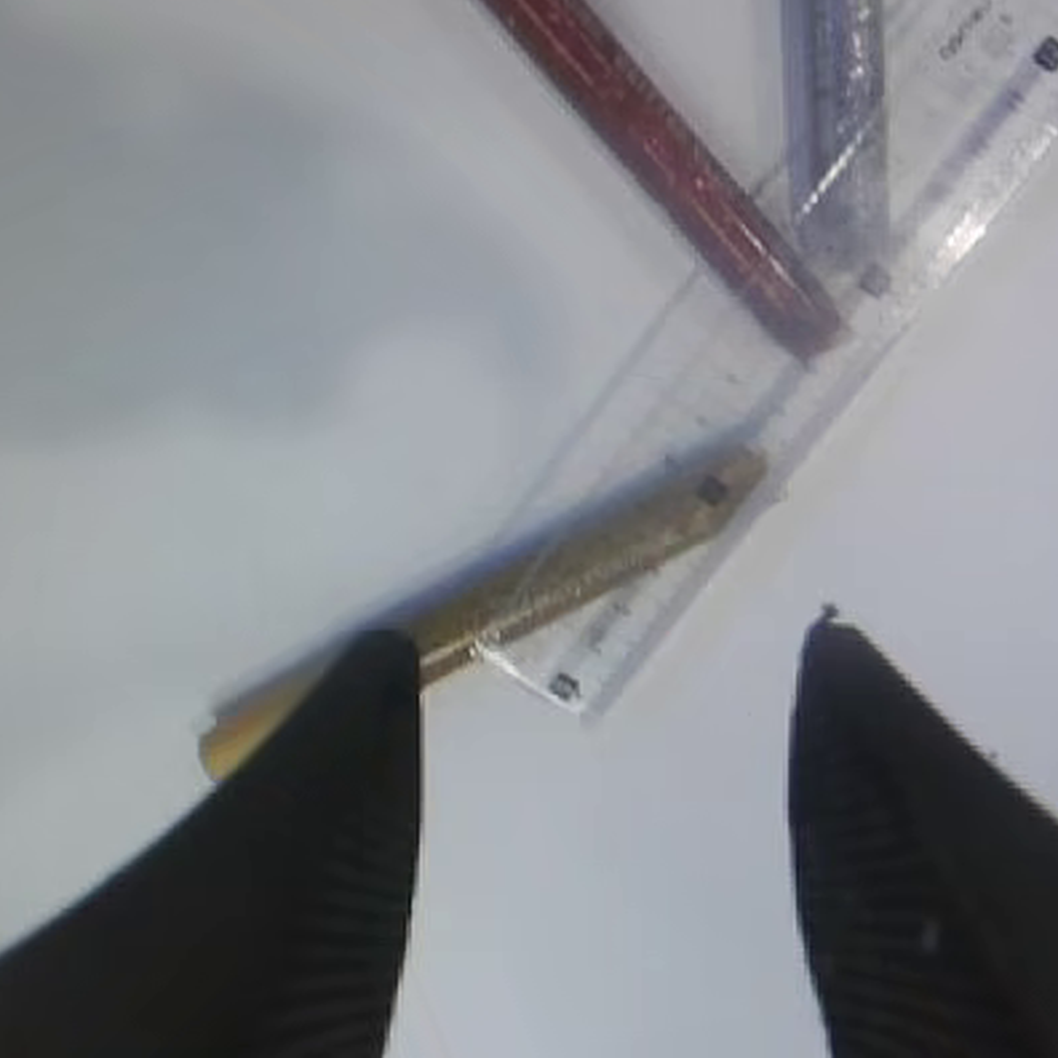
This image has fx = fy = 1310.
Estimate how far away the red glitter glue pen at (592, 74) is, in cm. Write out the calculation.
True size ≈ 1.3 cm
Endpoints: (567, 96), (624, 48)
Size in pixels = √((624 - 567)² + (96 - 48)²) = 75 px
Depth = focal length × true size / size in pixels = 1310 × 1.3 / 75 = 22.7 cm
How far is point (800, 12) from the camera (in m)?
0.24
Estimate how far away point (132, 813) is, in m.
0.28
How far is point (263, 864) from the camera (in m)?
0.08
